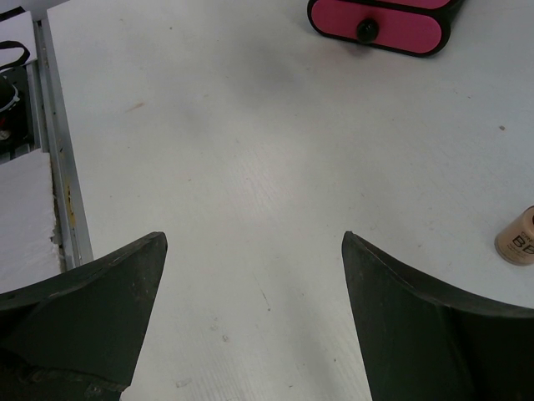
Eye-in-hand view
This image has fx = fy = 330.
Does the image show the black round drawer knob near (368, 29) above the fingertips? yes
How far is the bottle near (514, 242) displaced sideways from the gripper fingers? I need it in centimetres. right 21.7 centimetres
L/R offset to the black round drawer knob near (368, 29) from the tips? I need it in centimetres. right 13.6 centimetres
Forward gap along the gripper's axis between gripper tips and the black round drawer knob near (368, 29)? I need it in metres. roughly 0.366 metres
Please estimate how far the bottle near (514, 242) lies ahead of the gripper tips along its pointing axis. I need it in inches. roughly 2.8 inches
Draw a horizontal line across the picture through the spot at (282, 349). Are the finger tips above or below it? above
